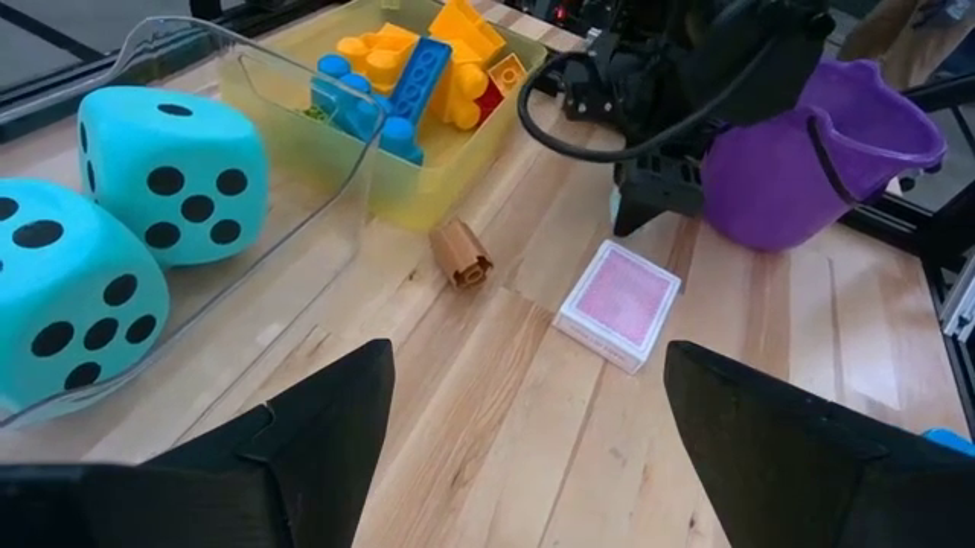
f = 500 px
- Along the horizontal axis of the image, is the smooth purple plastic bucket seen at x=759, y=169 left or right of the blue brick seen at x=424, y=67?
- right
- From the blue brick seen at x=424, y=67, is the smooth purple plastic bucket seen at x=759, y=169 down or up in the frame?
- down
